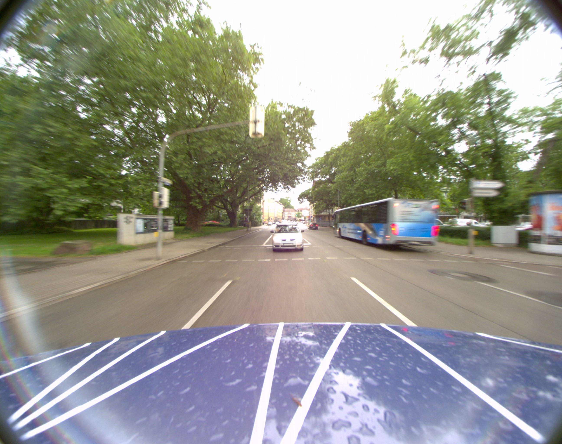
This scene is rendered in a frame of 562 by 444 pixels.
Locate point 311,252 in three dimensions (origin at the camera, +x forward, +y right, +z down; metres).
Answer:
(10.57, 1.59, 1.52)

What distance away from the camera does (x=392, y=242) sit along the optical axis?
10.2m

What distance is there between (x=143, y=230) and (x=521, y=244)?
2407cm

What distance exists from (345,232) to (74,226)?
3198cm

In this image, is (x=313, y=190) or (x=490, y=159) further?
(x=313, y=190)

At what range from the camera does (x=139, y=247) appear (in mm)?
11678

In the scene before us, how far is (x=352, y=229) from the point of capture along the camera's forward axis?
636 inches

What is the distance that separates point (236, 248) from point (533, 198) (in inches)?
655

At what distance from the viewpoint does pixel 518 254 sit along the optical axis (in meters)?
10.5

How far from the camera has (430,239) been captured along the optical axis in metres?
9.84

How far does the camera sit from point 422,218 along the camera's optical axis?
9830 mm

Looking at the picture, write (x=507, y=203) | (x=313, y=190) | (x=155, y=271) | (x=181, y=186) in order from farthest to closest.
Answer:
(x=313, y=190) → (x=181, y=186) → (x=507, y=203) → (x=155, y=271)

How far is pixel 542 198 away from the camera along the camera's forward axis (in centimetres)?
998

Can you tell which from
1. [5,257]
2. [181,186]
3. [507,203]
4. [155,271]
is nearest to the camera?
[155,271]

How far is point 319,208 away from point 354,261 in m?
50.0

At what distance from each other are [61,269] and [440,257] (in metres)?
15.8

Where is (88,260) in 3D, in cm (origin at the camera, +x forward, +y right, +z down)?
(830, -816, 153)

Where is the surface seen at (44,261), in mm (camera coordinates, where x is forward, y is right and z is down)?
(7925, -9559, 1500)

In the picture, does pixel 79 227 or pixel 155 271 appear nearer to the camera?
pixel 155 271

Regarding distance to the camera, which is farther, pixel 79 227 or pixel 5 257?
pixel 79 227

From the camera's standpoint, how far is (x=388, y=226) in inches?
416

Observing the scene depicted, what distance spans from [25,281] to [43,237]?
54.7ft

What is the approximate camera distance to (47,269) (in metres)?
6.80
